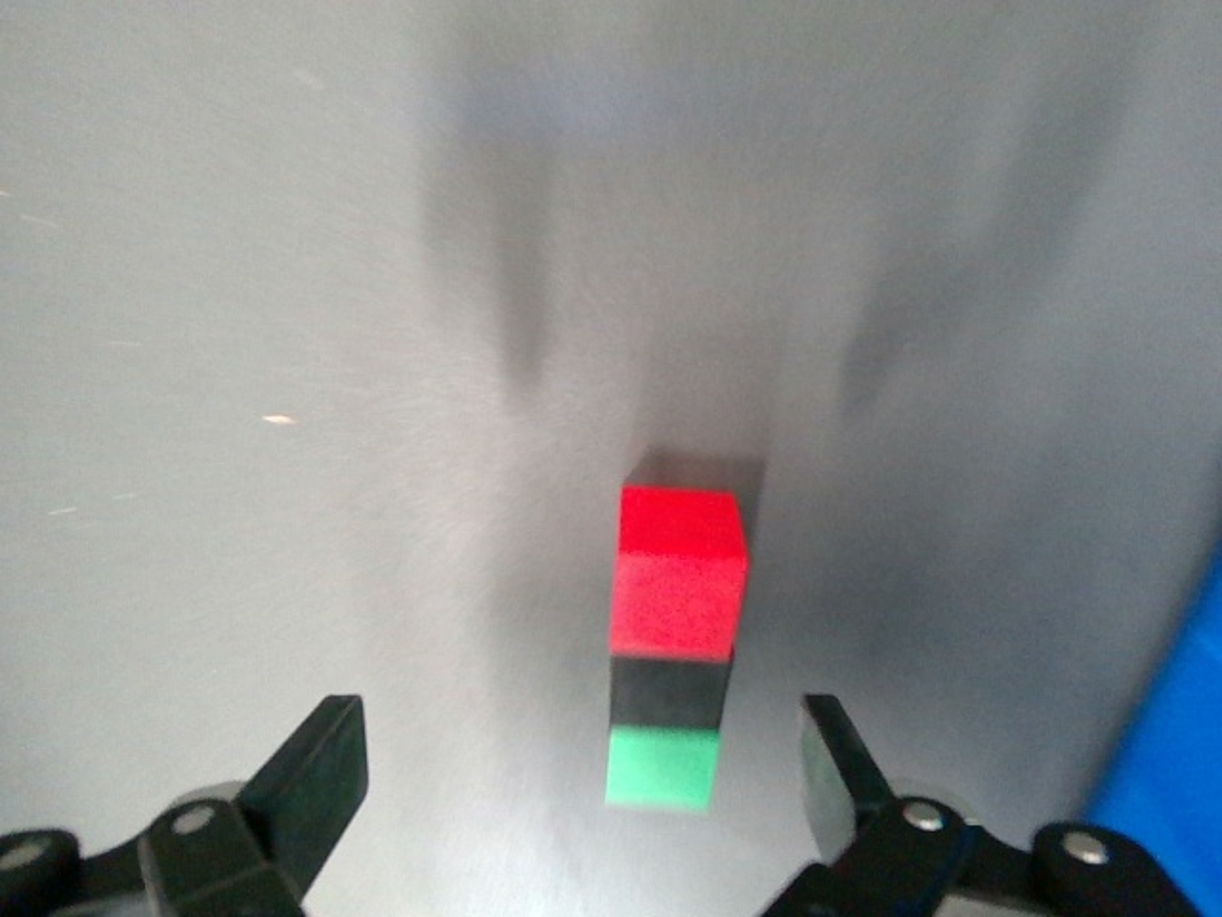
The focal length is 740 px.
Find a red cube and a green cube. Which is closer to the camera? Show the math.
Red cube: at (680, 558), depth ≈ 19.4 cm
Green cube: at (659, 768), depth ≈ 23.7 cm
Compare the depths: 19.4 < 23.7
Closer to the camera: red cube
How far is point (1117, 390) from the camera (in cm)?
20.9
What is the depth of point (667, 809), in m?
0.299
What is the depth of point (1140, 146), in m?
0.177
